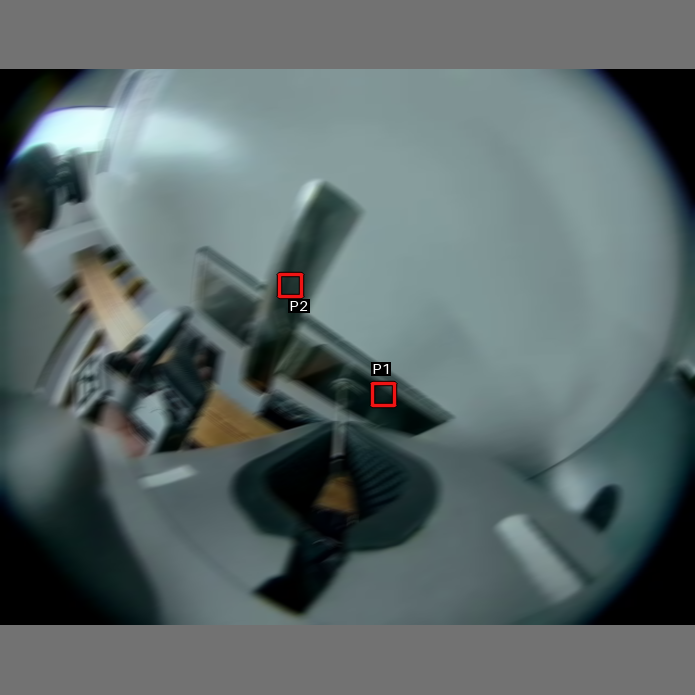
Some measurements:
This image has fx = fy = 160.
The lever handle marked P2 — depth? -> 59mm
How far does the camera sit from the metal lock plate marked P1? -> 159mm
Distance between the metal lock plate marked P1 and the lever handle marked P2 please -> 136mm
